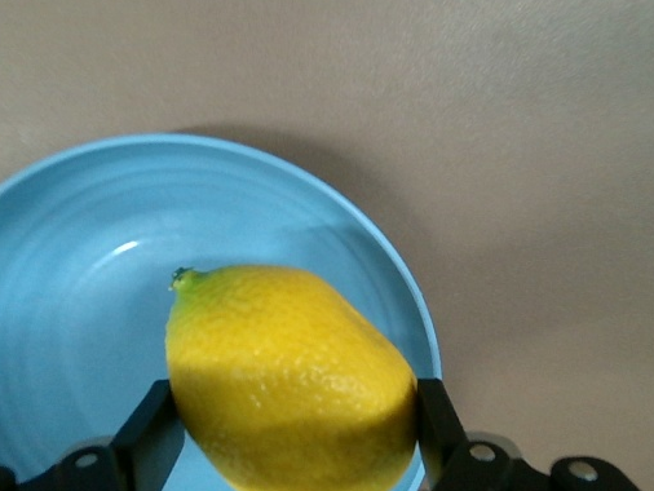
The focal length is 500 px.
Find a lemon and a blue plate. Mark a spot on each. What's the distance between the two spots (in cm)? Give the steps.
Lemon: at (291, 385), depth ≈ 12.7 cm
Blue plate: at (34, 326), depth ≈ 19.5 cm
Difference across the image ≈ 10.7 cm
Depth difference = 19.5 − 12.7 = 6.8 cm
Straight-line distance = √(difference across the image² + depth difference²) = √(10.7² + 6.8²) = 12.7 cm
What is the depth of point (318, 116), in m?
0.19
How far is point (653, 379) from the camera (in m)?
0.21
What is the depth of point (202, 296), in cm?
14.5
